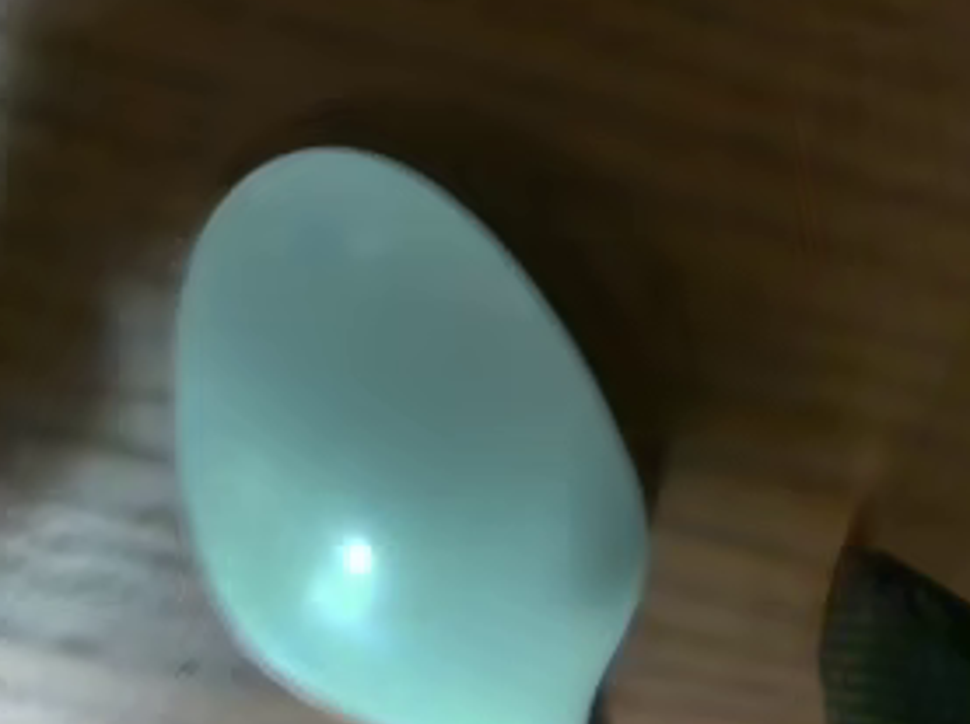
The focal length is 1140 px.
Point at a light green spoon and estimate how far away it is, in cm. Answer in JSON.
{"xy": [407, 484], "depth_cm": 8.6}
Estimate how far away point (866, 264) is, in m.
0.086
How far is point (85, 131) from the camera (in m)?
0.085
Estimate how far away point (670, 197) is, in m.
0.084
